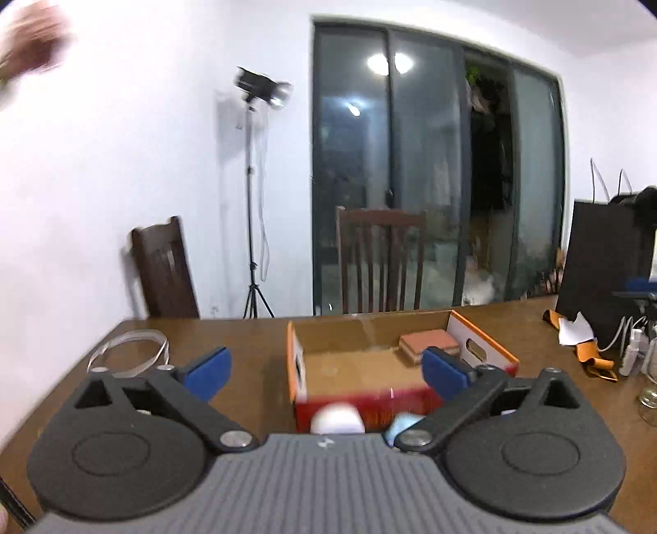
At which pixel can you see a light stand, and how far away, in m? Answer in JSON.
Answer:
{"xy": [250, 206], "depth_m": 1.692}

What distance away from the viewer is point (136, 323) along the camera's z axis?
670 millimetres

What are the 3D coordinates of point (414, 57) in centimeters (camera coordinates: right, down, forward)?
(64.6, -161.5, 178.8)

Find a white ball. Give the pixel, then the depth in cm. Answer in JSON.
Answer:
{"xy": [337, 419], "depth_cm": 31.5}

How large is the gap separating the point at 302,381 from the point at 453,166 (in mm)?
2122

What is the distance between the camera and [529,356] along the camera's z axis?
50.2 centimetres

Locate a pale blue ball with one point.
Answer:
(405, 425)

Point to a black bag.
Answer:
[600,263]

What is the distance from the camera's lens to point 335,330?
553mm

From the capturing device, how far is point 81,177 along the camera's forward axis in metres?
0.490

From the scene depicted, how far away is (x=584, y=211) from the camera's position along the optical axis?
0.570 meters

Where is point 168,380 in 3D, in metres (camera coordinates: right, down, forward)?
(-0.049, 0.032, 0.081)

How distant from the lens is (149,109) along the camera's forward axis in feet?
2.555

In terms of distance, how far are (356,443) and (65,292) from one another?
670mm

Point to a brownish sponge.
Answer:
(427, 344)

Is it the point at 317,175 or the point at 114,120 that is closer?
the point at 114,120

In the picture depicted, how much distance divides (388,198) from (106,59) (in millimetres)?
1885

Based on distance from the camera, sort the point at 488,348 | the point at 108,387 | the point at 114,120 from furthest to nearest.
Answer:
the point at 114,120, the point at 488,348, the point at 108,387

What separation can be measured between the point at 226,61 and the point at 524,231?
8.634 ft

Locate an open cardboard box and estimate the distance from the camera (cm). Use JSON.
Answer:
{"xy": [297, 370], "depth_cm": 41.1}

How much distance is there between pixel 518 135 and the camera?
197.7cm

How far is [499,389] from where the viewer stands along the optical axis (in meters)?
0.079

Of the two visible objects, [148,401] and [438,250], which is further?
[438,250]
